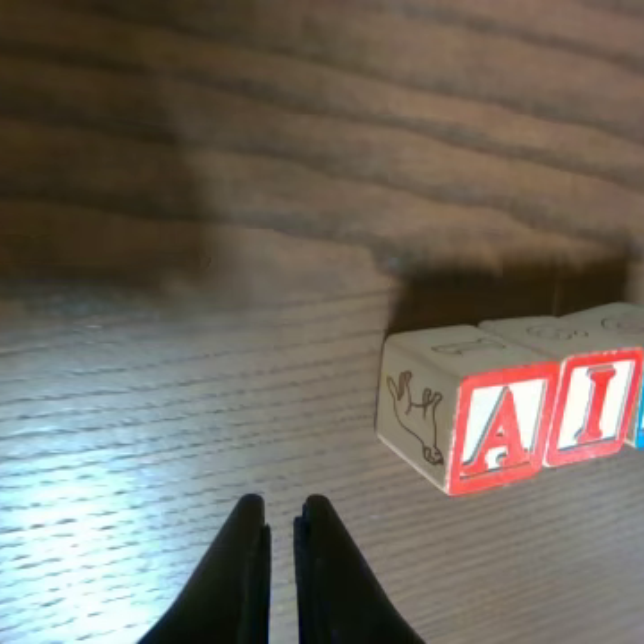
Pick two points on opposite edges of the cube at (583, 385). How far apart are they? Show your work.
Actual span ≈ 4.0 cm
Edge pixels: (552, 317), (614, 453)
Apparent span = sqrt((614 - 552)^2 + (453 - 317)^2) = 149 px
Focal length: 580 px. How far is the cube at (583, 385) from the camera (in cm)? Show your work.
Depth = focal length * actual span / apparent span = 580 * 4.0 / 149 = 15.6 cm
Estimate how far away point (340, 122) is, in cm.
12.9
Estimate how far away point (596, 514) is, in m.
0.213
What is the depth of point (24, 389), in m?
0.117
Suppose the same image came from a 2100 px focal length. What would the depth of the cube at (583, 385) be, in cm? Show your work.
Depth = focal length * actual span / apparent span = 2100 * 4.0 / 149 = 56.4 cm
